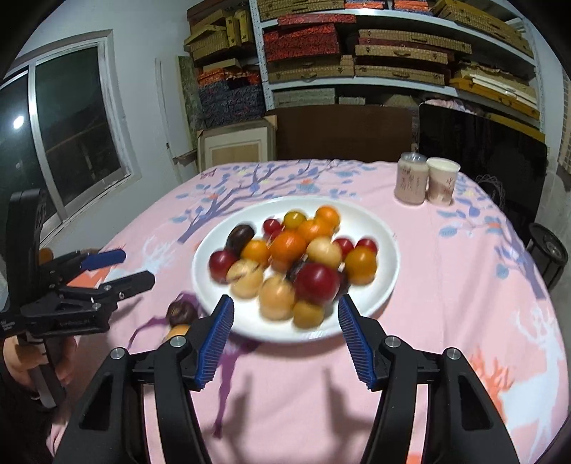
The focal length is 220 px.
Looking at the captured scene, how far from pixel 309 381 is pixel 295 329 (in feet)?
0.18

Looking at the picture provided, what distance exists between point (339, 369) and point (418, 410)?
0.276ft

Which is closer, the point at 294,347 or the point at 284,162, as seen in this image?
the point at 294,347

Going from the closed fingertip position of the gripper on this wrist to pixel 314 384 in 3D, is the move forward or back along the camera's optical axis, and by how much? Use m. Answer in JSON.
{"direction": "forward", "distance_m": 0.032}

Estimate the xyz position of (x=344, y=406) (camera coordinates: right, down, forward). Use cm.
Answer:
(4.7, 13.4, 14.0)

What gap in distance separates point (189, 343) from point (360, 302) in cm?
18.4

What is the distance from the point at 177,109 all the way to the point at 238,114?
473 millimetres

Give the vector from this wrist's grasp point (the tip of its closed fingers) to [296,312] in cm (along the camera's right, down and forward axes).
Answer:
(0.7, 2.8, 7.0)

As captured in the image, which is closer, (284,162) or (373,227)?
(373,227)

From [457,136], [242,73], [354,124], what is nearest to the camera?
[457,136]

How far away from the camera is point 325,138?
1.19 m

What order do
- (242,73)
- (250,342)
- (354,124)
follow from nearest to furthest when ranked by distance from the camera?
(250,342), (354,124), (242,73)

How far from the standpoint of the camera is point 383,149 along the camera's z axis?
109.5 cm

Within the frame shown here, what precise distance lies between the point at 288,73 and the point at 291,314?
1367mm

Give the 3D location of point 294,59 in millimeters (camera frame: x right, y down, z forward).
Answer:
(45, -1080, 952)

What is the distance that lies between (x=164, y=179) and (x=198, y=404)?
154.8cm

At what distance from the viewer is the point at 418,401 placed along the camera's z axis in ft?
0.39

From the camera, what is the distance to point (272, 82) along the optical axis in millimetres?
1108

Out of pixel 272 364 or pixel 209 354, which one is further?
pixel 272 364

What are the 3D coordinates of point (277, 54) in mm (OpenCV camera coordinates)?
(-54, -1072, 906)

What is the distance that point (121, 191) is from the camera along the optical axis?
3.478 ft

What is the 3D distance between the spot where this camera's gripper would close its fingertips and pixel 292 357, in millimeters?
92

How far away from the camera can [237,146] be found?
135.1 cm

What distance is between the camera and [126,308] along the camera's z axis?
249mm

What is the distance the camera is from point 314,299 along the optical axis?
19.1 centimetres

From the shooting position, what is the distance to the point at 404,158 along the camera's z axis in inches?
13.80

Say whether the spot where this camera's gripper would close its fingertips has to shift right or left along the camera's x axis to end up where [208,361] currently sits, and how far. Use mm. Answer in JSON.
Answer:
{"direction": "left", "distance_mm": 31}
